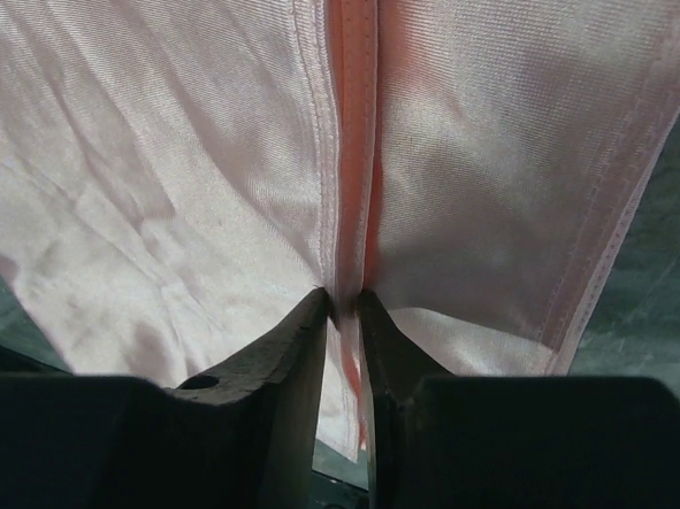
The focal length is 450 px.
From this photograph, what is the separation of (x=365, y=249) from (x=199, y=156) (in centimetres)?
6.1

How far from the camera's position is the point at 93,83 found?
0.14 metres

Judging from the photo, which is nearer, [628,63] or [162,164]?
[628,63]

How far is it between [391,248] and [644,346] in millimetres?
73

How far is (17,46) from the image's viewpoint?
0.467 ft

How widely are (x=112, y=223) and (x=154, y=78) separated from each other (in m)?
0.09

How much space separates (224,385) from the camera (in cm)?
7.4

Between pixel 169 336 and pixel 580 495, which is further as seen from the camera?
pixel 169 336

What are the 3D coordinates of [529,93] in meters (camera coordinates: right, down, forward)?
(0.037, -0.031, 0.085)

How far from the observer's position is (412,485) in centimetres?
3.6

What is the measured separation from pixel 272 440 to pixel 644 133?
84mm

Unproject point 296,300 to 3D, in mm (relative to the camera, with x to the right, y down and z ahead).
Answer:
(-17, 18, 181)

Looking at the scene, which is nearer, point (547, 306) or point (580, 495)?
point (580, 495)

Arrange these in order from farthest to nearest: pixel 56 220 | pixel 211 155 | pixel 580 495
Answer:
pixel 56 220
pixel 211 155
pixel 580 495

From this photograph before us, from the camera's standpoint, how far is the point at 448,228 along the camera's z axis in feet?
0.39

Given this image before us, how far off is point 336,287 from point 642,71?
101mm

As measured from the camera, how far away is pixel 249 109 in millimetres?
121

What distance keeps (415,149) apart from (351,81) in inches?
0.86

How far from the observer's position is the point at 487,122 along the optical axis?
0.09m

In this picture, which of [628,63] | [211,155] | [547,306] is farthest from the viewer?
[211,155]

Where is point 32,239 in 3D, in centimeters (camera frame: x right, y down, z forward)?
(-15.4, -0.8, 23.0)

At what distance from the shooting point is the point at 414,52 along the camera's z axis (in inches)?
3.58

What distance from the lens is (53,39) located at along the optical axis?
0.442 ft
